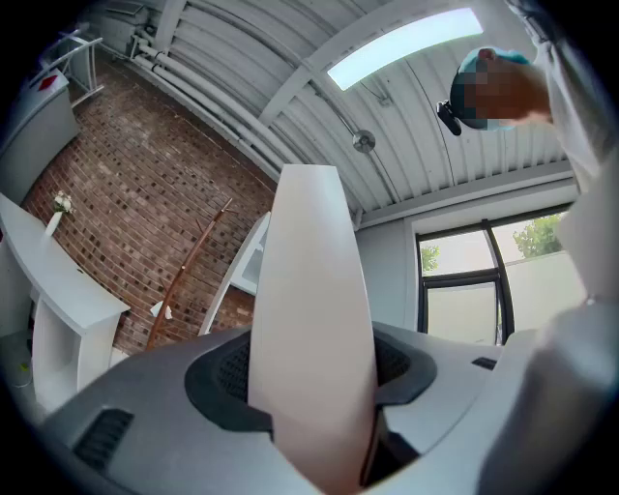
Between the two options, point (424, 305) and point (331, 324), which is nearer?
point (331, 324)

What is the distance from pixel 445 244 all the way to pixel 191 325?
280.4 cm

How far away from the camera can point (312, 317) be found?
0.265 ft

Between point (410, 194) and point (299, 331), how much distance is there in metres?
2.221

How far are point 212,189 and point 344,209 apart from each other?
156.8 cm

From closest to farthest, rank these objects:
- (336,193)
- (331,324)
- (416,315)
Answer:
(331,324), (336,193), (416,315)

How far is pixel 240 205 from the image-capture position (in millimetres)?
1387

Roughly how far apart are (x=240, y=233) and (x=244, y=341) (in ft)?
4.750

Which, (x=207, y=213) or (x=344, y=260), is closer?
(x=344, y=260)

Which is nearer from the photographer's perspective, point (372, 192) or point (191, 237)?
point (191, 237)

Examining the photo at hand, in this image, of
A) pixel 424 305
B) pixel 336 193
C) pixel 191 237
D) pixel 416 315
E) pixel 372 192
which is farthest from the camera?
pixel 372 192

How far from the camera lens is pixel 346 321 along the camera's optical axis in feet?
0.267

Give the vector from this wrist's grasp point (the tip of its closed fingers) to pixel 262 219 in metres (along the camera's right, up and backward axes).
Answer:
(-0.441, 0.301, -1.115)

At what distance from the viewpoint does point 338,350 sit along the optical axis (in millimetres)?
72

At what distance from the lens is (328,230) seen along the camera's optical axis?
0.359ft

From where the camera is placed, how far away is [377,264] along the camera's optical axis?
1.717 m

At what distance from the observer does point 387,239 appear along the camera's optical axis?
1812 millimetres

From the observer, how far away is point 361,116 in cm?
114.7

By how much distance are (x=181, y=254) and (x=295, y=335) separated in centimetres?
137.1

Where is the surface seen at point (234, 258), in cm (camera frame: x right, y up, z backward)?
(-72.3, -9.7, -126.7)

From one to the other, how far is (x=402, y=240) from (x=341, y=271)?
74.62 inches

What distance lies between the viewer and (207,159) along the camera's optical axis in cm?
118.3

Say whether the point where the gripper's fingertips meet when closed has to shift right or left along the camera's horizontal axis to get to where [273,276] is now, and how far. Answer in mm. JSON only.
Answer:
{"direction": "left", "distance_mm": 34}

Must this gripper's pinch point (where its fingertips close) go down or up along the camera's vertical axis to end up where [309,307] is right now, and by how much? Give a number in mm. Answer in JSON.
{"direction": "up", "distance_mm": 18}

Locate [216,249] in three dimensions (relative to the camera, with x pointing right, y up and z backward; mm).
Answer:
(-853, -15, -1165)

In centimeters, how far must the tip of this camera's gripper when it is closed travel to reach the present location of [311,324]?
3.4

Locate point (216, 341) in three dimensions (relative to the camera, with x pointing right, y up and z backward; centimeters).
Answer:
(-5.6, -5.4, -6.7)
